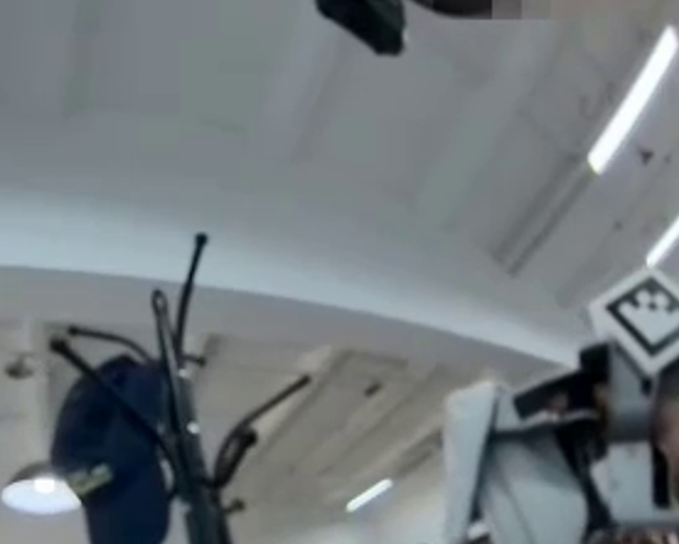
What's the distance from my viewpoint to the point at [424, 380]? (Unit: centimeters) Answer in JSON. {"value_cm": 508.2}
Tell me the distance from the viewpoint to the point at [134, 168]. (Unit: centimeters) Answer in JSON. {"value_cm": 171.3}
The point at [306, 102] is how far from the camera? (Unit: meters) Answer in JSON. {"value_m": 2.594}
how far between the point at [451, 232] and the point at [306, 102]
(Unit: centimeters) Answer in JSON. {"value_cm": 196.8}
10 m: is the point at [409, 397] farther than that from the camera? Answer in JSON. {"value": false}
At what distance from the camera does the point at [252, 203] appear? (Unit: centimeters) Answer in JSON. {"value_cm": 201.4}
